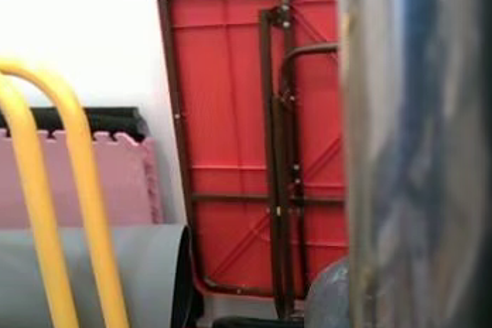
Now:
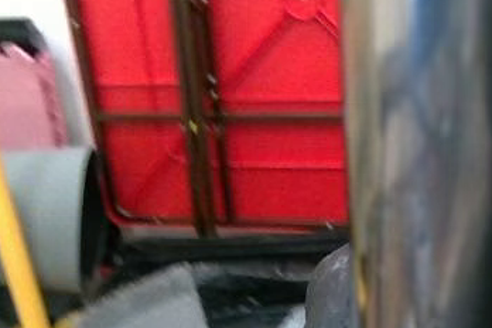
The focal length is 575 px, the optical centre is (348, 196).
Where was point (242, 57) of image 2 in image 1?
[324, 148]
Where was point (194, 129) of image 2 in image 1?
[278, 210]
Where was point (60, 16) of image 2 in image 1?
[166, 108]
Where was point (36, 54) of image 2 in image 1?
[141, 140]
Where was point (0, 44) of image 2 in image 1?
[111, 130]
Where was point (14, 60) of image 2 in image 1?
[121, 144]
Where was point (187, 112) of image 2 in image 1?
[273, 195]
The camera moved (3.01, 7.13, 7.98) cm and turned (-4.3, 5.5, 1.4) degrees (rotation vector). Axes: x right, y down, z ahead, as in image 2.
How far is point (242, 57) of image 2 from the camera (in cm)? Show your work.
In image 1: (324, 148)
Lens distortion: small
Corrected for the turn = (324, 148) rotated by (4.3, -5.5, -1.4) degrees = (266, 105)
Disparity in y = 105 - 57 = 48 px
Pixels from centre = 105 - 196 = -91 px
Depth = (focal length * move down - pixels from centre * move ahead) / disparity = (575 * 7.13 - (-91) * 7.98) / 48 = (4099.75 - (-726.18)) / 48 = 4825.93 / 48 = 100.5 cm
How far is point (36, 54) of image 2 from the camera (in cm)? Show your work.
In image 1: (141, 140)
Lens distortion: small
Corrected for the turn = (141, 140) rotated by (4.3, -5.5, -1.4) degrees = (72, 99)
Disparity in y = 99 - 54 = 45 px
Pixels from centre = 99 - 196 = -97 px
Depth = (focal length * move down - pixels from centre * move ahead) / disparity = (575 * 7.13 - (-97) * 7.98) / 45 = (4099.75 - (-774.06)) / 45 = 4873.81 / 45 = 108.3 cm
